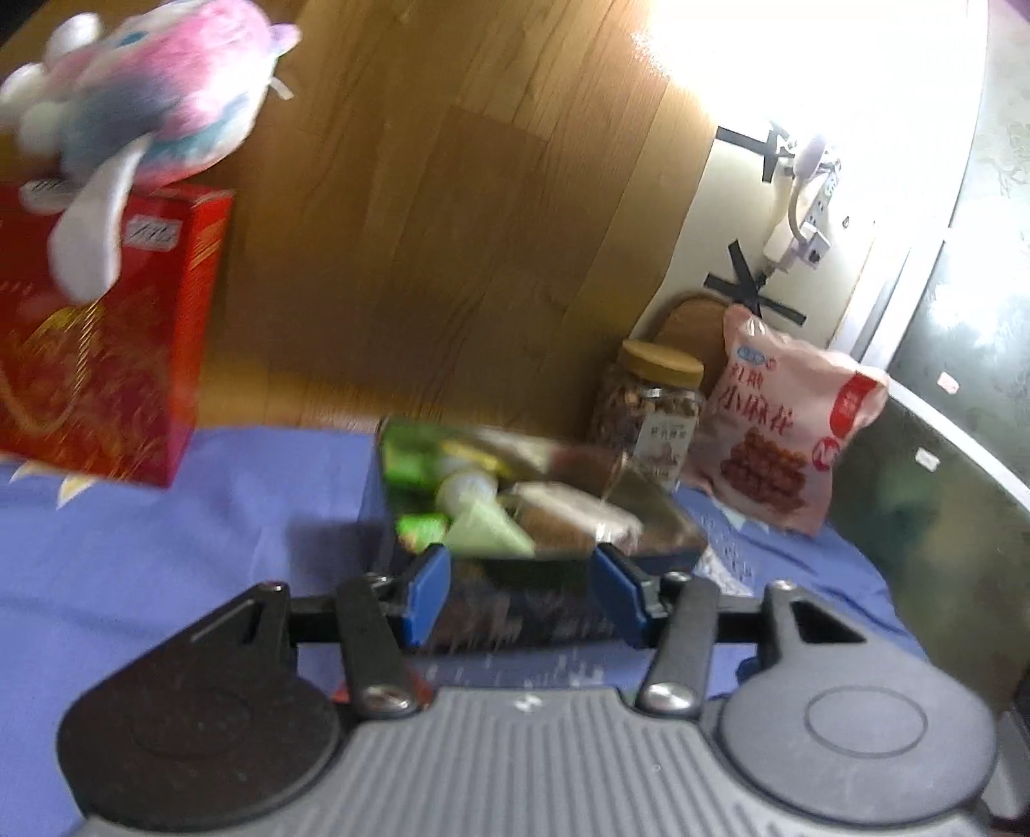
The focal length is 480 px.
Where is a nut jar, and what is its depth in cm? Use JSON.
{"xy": [649, 399], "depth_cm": 45.0}
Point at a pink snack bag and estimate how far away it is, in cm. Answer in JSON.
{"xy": [788, 405], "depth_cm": 50.3}
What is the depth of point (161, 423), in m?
0.248
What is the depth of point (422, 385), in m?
0.455
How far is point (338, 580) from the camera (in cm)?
26.9
